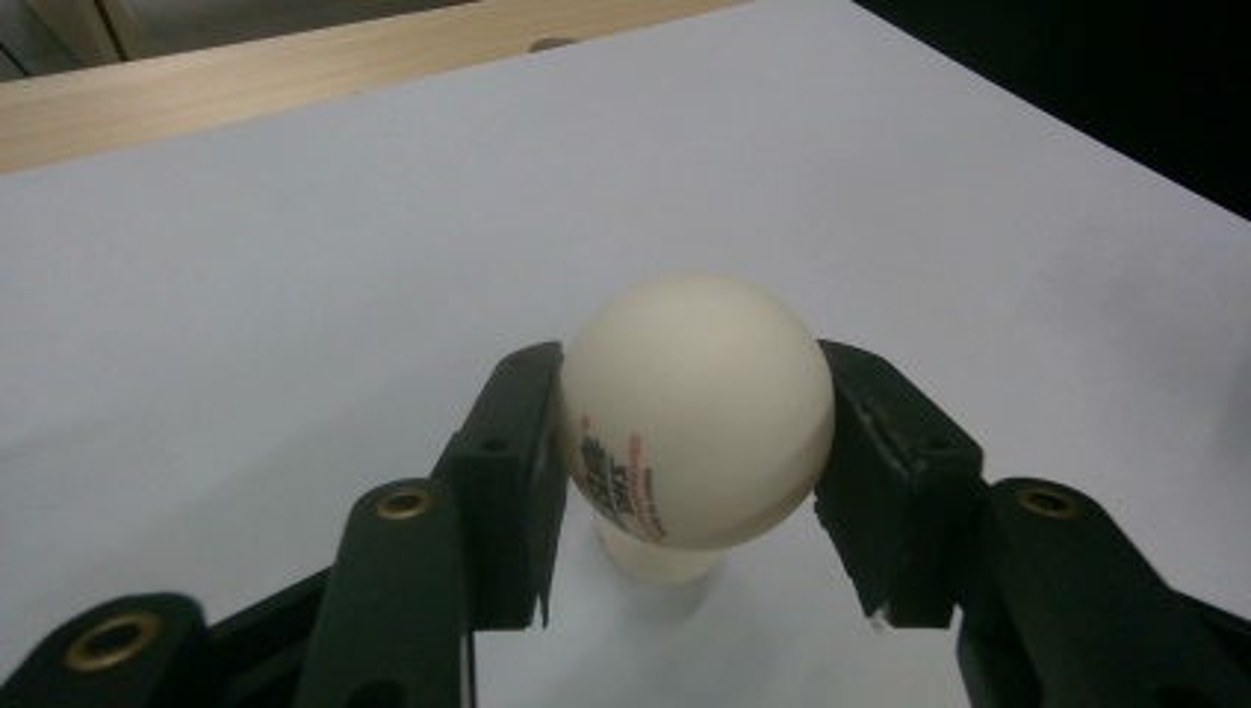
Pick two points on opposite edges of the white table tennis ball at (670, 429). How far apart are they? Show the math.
Actual size ≈ 3.2 cm
Edge pixels: (577, 476), (823, 354)
Size in pixels = sqrt((823 - 577)^2 + (476 - 354)^2) = 275 px
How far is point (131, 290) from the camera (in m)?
0.218
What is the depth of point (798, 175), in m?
0.340
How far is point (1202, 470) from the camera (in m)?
0.262
